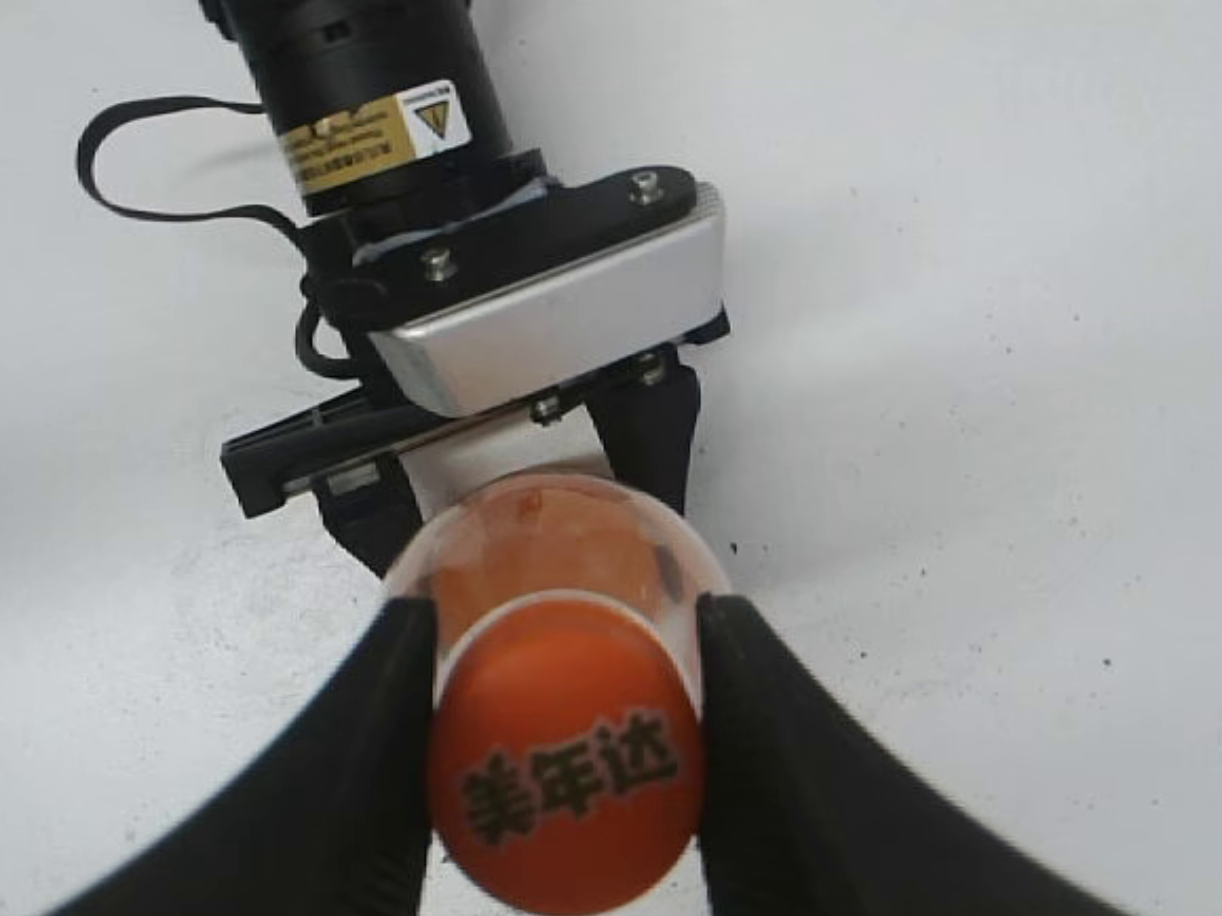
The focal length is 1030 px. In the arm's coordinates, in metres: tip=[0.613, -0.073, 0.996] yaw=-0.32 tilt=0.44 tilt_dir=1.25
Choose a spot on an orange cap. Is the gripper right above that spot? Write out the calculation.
Orange cap: at (566, 777)
Spot straight below the gripper: (570, 683)
Error right in the picture ≈ -0.001 m
Error up in the picture ≈ -0.004 m
Picture right, in the arm's axes = (cos(yaw), sin(yaw)) = (cos(-0.32), sin(-0.32)) = (0.949, -0.315)
Picture up, in the arm's axes = (-sin(yaw), cos(yaw)) = (0.315, 0.949)
Move = error right · picture right + error up · picture up = -0.001 · (0.949, -0.315) + (-0.004) · (0.315, 0.949) = (-0.002, -0.003) m
New position = tip + move = (0.613, -0.073) + (-0.002, -0.003) = (0.611, -0.076) m
Distance to move = √((-0.002)² + (-0.003)²) = 0.004 m
Lined up (within 0.02 m)? 0.004 < 0.02, so yes
